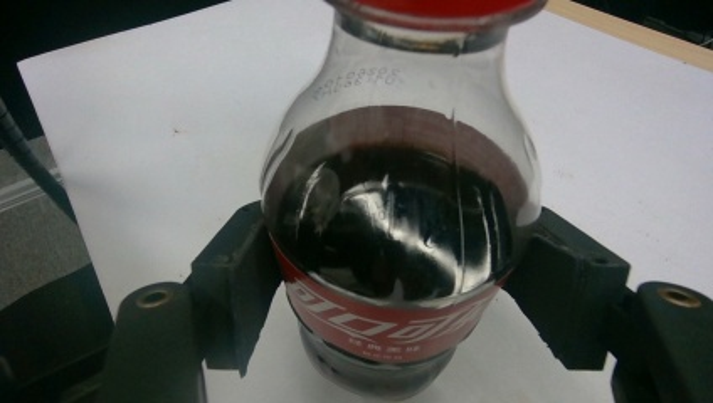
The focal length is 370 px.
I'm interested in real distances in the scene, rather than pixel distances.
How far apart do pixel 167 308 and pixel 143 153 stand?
0.818ft

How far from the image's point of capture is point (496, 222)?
7.4cm

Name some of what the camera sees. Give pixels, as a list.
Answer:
- red label band (392, 328)

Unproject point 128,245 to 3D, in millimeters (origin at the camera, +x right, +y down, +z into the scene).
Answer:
(-137, 27, 220)

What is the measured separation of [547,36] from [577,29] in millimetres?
38

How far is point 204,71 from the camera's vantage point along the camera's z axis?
34.1 cm

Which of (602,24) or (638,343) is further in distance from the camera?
(602,24)

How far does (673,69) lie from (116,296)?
47.1cm

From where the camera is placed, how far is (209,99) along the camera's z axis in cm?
31.3

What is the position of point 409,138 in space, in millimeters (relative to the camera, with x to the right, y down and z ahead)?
(10, -12, 69)

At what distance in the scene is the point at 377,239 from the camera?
70mm

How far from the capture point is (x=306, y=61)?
1.148 ft

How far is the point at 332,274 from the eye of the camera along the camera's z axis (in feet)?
0.235

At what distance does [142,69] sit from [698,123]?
0.478 metres

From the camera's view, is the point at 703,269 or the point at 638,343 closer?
the point at 638,343

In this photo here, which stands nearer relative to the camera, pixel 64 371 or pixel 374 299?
pixel 374 299

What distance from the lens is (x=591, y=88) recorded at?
315 mm

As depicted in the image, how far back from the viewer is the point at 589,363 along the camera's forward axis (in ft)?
0.250
